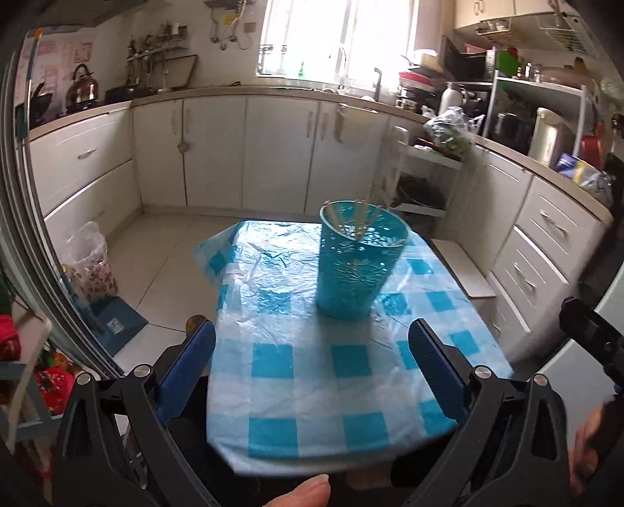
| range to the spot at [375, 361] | 13 in |
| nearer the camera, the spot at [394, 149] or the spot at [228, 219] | the spot at [394, 149] |
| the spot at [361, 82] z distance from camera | 55 in |
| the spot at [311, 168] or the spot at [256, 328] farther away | the spot at [311, 168] |
